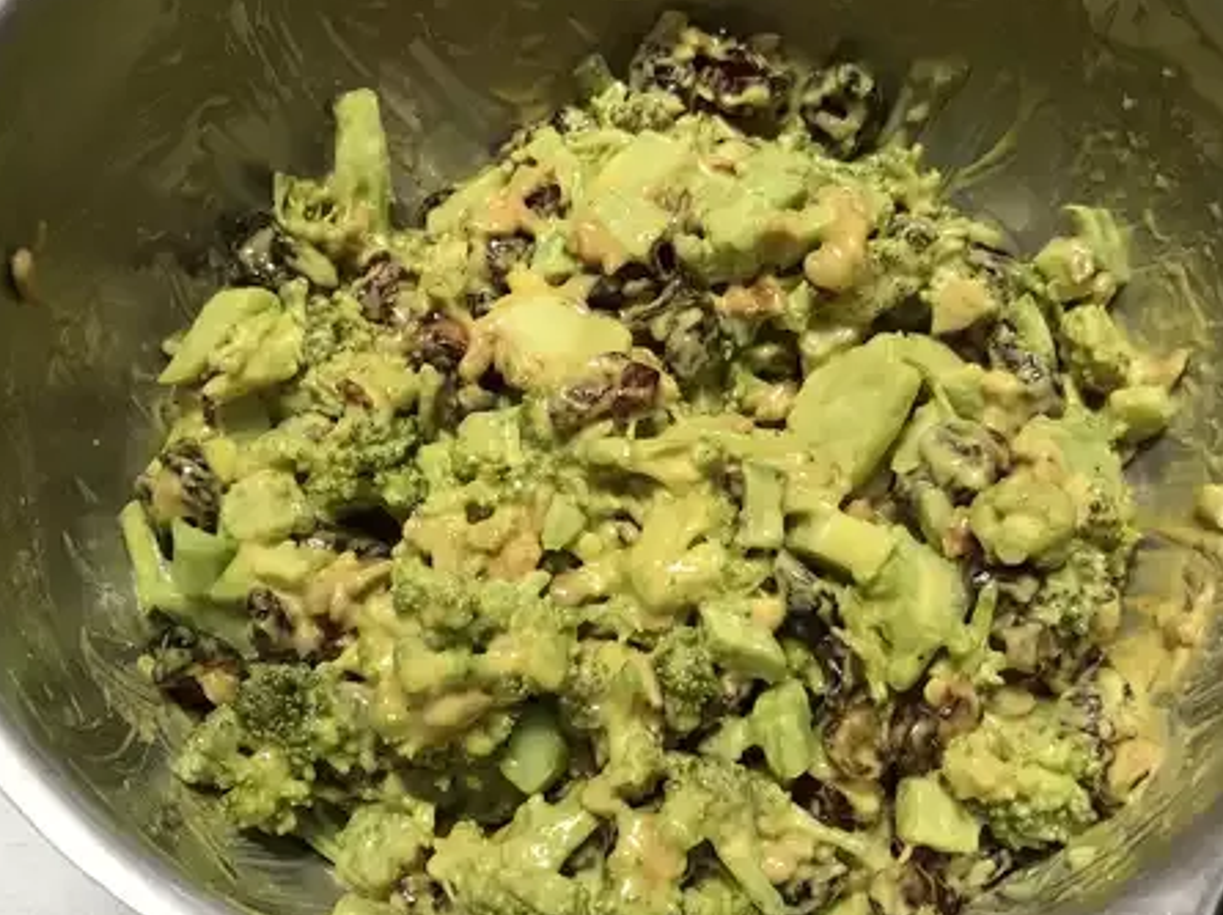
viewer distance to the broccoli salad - 0.425 m
